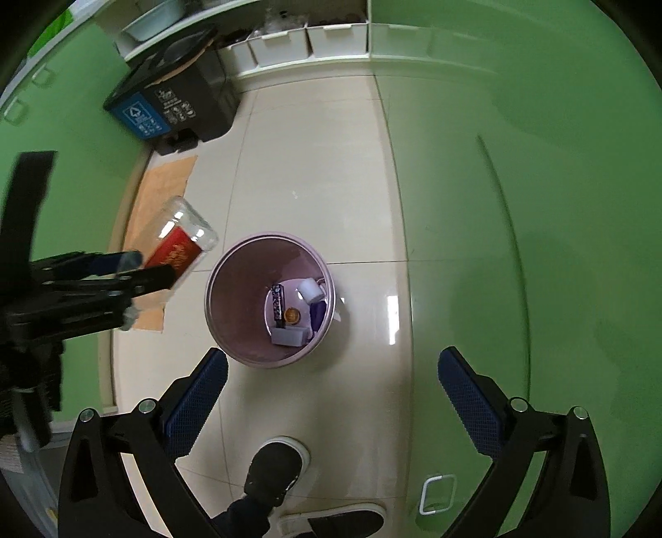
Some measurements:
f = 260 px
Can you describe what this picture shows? A gripper on the left holds a clear plastic container with a red label near a round pinkish bucket of small items on a tiled floor, with green cabinets on the sides and someone's feet at the bottom.
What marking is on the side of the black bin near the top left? A blue label with white symbols
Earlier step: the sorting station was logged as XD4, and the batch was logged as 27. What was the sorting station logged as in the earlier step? The sorting station was logged as XD4.
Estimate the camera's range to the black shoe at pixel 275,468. 43.7 cm
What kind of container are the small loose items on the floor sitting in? Bucket
